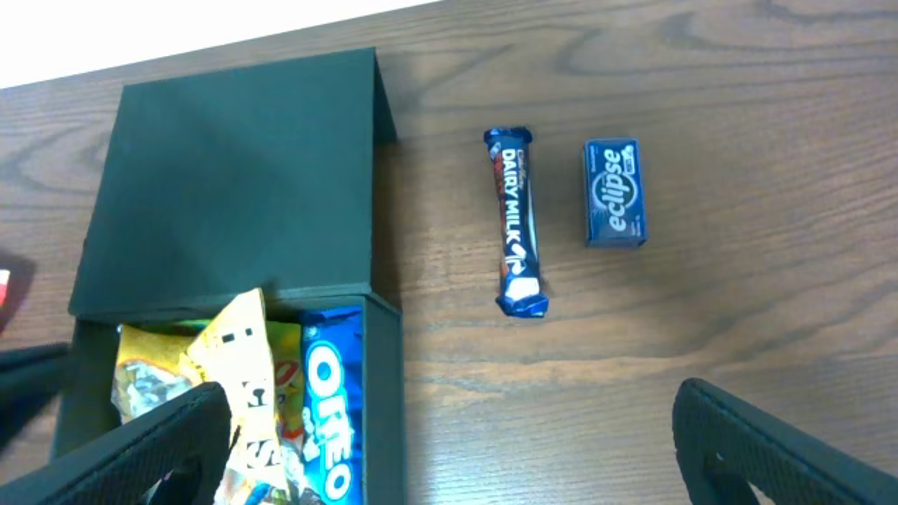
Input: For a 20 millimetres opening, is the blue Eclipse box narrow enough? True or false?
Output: false
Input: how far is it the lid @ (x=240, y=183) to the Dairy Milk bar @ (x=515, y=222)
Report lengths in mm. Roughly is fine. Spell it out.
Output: one hundred eighty-six millimetres
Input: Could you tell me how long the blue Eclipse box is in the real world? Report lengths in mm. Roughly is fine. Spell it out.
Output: seventy-nine millimetres
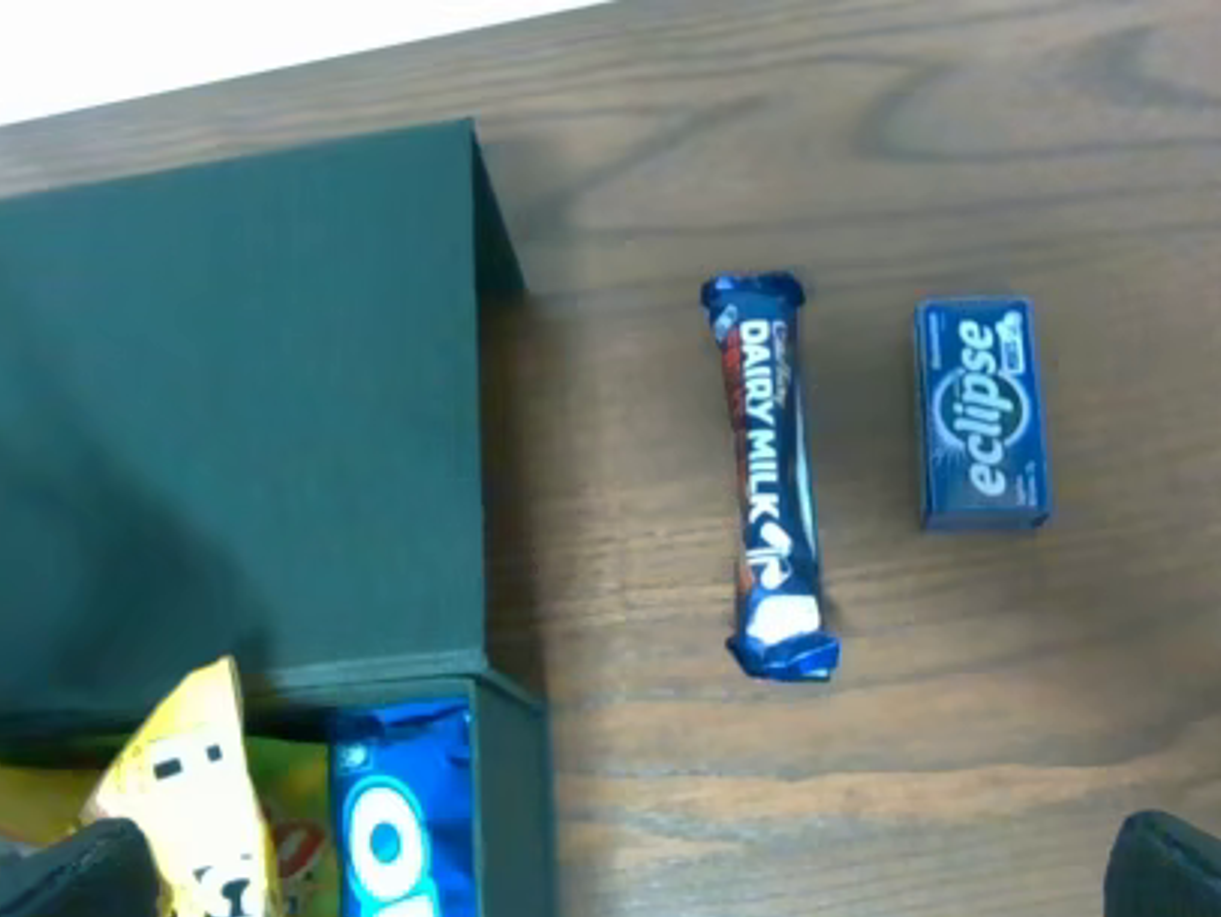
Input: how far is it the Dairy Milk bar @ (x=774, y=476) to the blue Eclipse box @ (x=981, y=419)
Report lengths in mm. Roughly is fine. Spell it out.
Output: seventy-one millimetres
